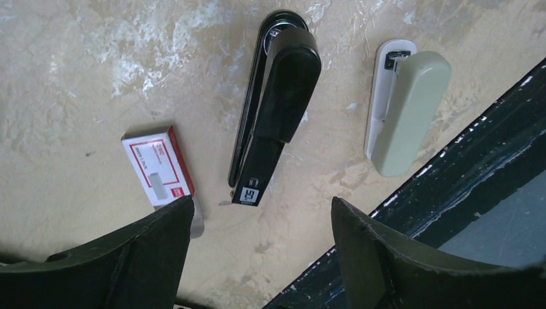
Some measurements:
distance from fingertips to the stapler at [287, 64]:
7.4 centimeters
